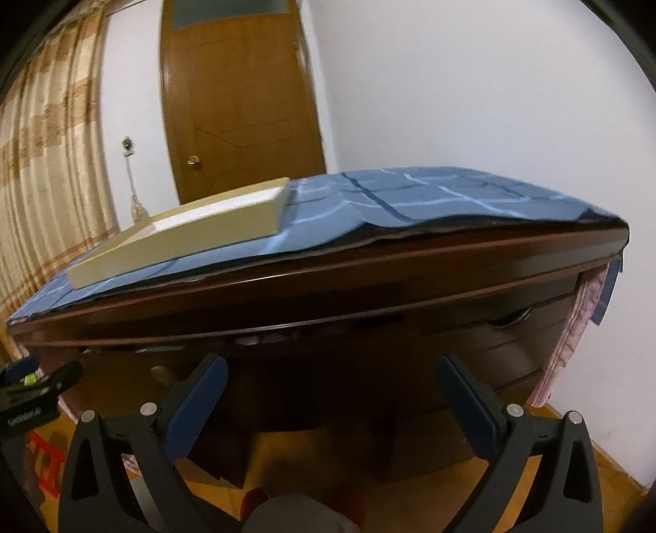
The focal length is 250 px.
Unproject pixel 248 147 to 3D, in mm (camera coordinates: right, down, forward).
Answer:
(-474, -777, 1257)

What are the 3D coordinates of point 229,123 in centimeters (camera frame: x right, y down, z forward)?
(-58.0, -91.1, 115.3)

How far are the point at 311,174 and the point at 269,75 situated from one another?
72.3 cm

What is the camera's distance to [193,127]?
107.6cm

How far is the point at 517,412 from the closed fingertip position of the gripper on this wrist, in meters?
0.094

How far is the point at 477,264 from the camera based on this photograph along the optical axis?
0.534 ft

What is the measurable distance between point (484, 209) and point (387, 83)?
36.10 inches

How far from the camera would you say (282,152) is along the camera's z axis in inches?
52.84

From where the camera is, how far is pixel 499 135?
18.48 inches

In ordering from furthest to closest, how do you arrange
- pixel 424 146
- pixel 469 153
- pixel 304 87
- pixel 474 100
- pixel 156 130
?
pixel 304 87
pixel 156 130
pixel 424 146
pixel 469 153
pixel 474 100

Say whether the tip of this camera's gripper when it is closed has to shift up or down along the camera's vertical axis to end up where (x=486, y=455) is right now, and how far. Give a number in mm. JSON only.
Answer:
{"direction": "down", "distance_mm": 21}

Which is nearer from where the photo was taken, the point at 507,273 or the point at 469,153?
the point at 507,273

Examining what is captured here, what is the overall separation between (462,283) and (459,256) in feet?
0.079

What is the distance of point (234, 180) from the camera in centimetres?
129.9

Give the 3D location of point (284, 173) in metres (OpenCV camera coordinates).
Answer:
(-0.275, -0.650, 1.398)

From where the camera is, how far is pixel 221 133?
1160 mm

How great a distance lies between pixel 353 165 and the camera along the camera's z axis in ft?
4.261

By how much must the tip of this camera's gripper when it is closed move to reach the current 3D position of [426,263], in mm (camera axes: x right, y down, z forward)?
(62, -49, 29)

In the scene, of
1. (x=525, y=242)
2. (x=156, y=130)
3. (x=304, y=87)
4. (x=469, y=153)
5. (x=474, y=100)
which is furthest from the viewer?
(x=304, y=87)

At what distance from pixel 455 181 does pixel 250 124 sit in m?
1.287

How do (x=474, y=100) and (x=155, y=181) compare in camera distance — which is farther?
(x=155, y=181)

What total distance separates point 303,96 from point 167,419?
168.1cm

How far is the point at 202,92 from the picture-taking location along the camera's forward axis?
3.301 feet

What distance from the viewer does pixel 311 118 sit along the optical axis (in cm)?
132.0

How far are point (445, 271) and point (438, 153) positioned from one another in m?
0.752

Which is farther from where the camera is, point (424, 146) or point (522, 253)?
point (424, 146)

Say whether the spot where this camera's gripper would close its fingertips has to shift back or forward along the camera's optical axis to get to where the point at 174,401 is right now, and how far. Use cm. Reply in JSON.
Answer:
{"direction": "back", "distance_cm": 6.0}
